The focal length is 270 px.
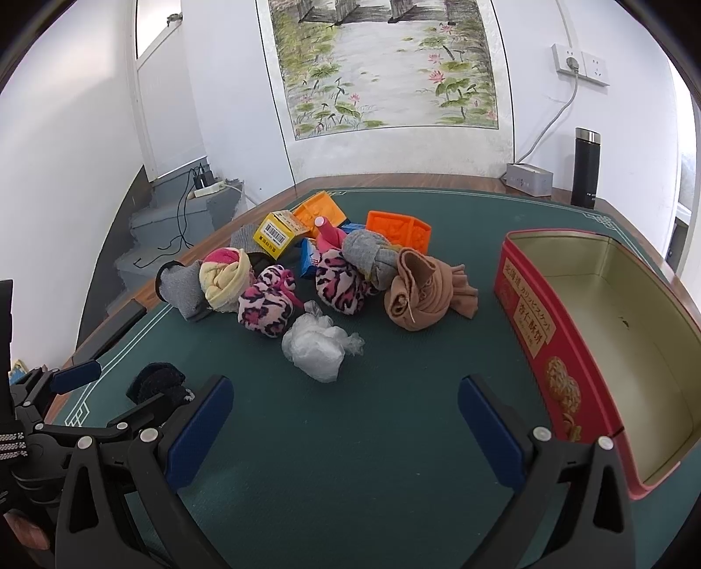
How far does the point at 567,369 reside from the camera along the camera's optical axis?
0.12m

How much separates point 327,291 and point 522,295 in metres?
0.17

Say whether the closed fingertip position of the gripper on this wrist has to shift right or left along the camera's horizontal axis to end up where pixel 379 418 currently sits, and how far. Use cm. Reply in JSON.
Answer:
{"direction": "right", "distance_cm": 2.2}

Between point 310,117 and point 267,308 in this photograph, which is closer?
point 267,308

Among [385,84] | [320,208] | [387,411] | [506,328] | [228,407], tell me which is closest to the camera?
[228,407]

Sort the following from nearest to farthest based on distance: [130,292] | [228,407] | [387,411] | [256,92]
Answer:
1. [228,407]
2. [387,411]
3. [256,92]
4. [130,292]

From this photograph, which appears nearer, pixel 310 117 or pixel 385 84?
pixel 385 84

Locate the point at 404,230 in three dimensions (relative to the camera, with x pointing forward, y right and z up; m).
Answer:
(0.253, 0.058, 0.067)

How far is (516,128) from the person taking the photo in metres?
0.50

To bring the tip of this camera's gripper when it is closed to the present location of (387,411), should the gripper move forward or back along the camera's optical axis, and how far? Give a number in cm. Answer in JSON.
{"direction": "forward", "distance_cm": 3.9}

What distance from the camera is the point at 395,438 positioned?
15.1cm

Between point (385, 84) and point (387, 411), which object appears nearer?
point (387, 411)

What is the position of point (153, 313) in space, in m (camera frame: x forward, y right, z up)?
(0.319, -0.278, -0.021)

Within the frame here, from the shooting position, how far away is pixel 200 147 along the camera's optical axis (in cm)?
106.0

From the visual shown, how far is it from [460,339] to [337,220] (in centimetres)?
24.0

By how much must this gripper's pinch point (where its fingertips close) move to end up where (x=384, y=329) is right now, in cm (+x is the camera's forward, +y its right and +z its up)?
(10.2, 3.4, 1.0)

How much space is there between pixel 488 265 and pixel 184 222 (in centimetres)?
115.8

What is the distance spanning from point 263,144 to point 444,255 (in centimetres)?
86.0

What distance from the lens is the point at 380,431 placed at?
15.7 cm

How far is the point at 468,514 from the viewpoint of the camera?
0.10 metres

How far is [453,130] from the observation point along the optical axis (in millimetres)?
592

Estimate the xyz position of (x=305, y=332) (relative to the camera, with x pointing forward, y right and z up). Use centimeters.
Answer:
(18.2, -2.7, -2.3)

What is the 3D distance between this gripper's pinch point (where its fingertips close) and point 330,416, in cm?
6.2

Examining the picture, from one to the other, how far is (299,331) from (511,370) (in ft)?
0.54

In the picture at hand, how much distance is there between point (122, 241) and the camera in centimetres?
125.8

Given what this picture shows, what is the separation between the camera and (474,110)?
0.53m

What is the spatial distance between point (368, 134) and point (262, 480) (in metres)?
0.84
